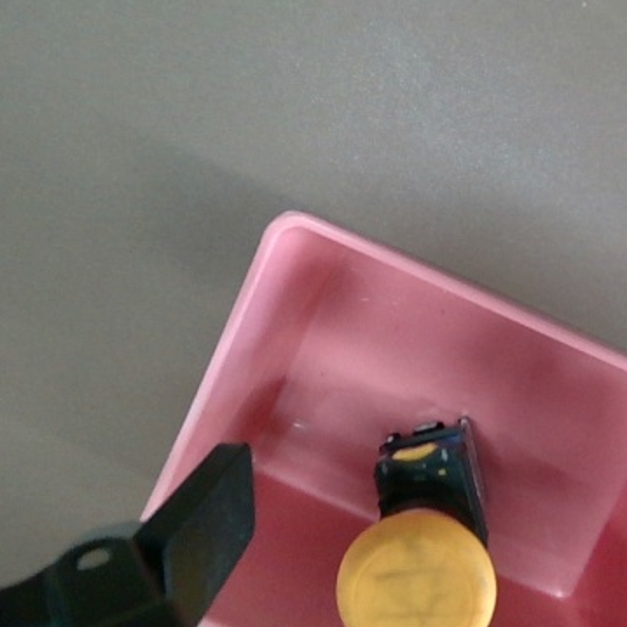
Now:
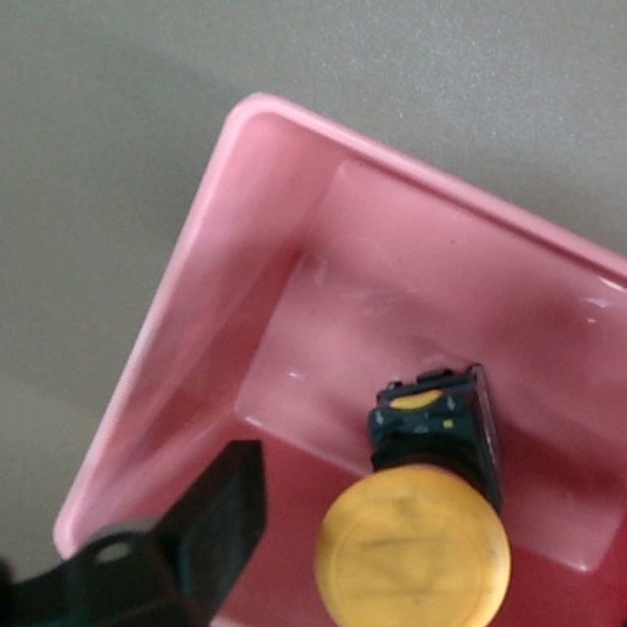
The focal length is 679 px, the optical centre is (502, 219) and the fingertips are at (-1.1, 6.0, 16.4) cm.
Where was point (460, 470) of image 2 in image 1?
[454, 512]
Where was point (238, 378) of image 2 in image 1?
[259, 431]
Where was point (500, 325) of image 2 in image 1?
[484, 381]
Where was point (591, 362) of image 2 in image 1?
[562, 411]
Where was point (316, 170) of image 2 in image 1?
[330, 263]
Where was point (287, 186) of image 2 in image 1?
[305, 276]
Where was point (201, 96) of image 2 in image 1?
[224, 188]
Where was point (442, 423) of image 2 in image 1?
[437, 472]
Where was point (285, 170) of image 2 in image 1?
[305, 265]
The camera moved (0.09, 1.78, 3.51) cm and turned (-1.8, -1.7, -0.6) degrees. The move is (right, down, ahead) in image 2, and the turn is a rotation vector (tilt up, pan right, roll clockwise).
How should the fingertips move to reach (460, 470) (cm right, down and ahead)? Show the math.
Match in image 1: (454, 512)
Lens distortion: small, but the shift is too small to rely on once the turn is undone
Estimated depth ≈ 14.6 cm
Right of the camera = (x − centre x) × depth ÷ focal length = (460 − 502) × 14.6 ÷ 679 = -0.9 cm
Down from the camera = (y − centre y) × depth ÷ focal length = (470 − 219) × 14.6 ÷ 679 = 5.4 cm
From the fingertips = (right, down, depth) − fingertips = (-0.9, 5.4, 14.6) − (-1.1, 6.0, 16.4) = (0.2, -0.6, -1.8) cm
Would closing now pinch that exact spot? yes
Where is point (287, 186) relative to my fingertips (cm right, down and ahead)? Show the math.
Match in image 1: (305, 276)
Lens distortion: small
Corrected for the turn = (305, 276) rotated by (1.8, 1.7, 0.6) degrees = (327, 252)
Parallax in y = 252 − 186 = 66 px
Pixels from centre = 252 − 219 = 33 px
Depth = (focal length × move down − pixels from centre × move ahead) ÷ parallax = (679 × 1.78 − 33 × 3.51) ÷ 66 = (1208.62 − 115.83) ÷ 66 = 1092.79 ÷ 66 = 16.6 cm
Right of the camera = (x − centre x) × depth ÷ focal length = (287 − 502) × 16.6 ÷ 679 = -5.3 cm
Down from the camera = (y − centre y) × depth ÷ focal length = (186 − 219) × 16.6 ÷ 679 = -0.8 cm
From the fingertips = (right, down, depth) − fingertips = (-5.3, -0.8, 16.6) − (-1.1, 6.0, 16.4) = (-4.2, -6.8, 0.2) cm
Would closing now pinch that exact spot? no
